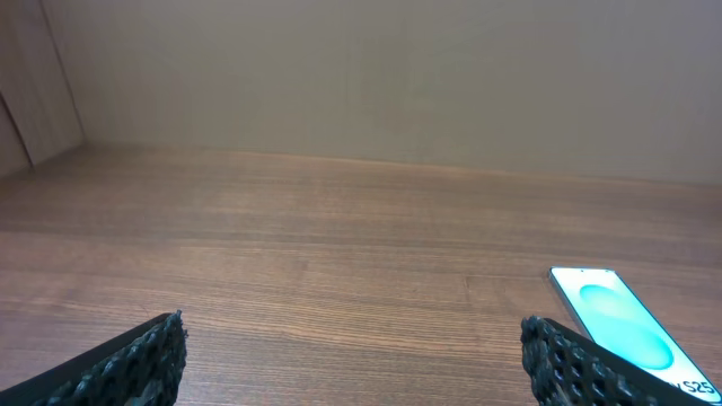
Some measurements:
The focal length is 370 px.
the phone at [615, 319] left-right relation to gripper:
right
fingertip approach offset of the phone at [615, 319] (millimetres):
175
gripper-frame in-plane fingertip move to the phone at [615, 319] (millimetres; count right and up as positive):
[228, -164]
